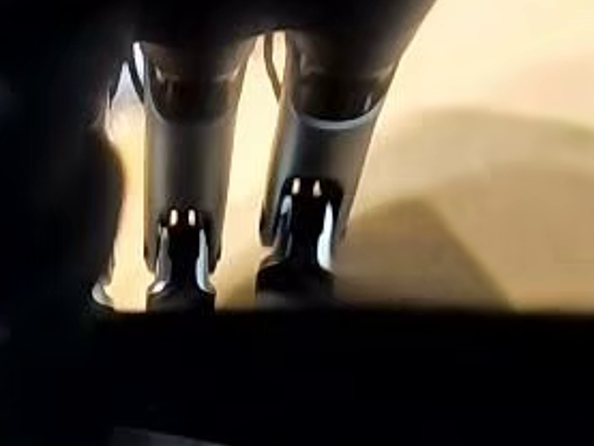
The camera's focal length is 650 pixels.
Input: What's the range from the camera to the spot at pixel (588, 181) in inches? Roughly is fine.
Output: 7
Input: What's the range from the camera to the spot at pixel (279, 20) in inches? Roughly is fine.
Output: 3
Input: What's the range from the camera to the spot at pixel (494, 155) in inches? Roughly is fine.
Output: 7
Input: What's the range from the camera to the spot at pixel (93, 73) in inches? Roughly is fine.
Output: 2
